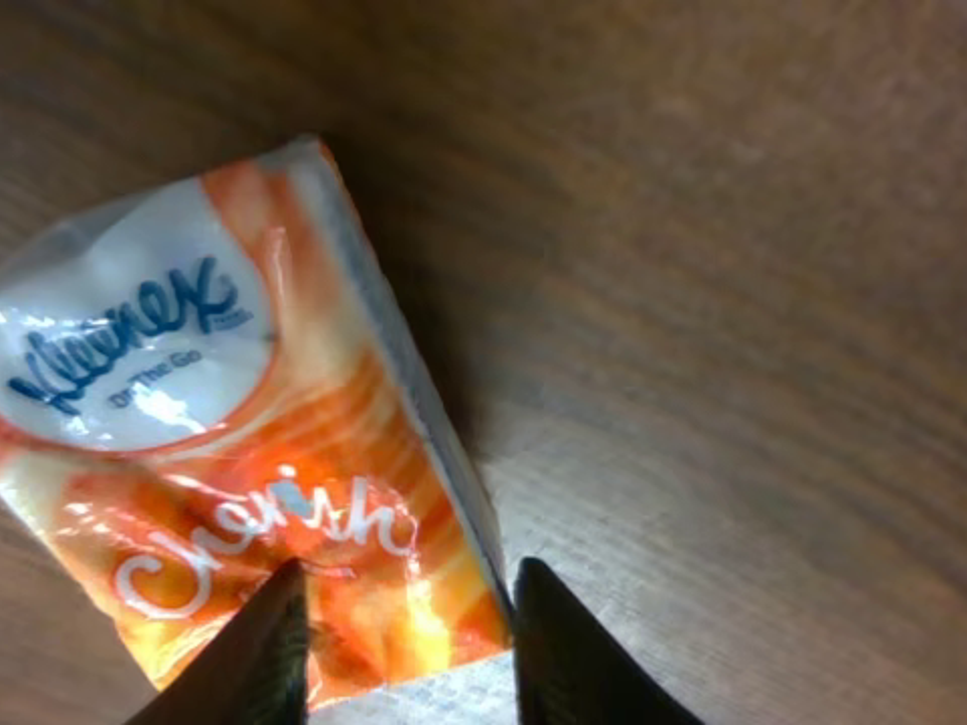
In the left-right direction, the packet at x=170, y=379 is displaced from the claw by 2.8 cm to the left.
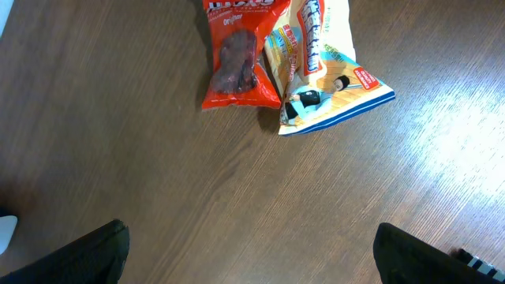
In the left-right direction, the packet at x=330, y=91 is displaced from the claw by 8.9 cm to the right.
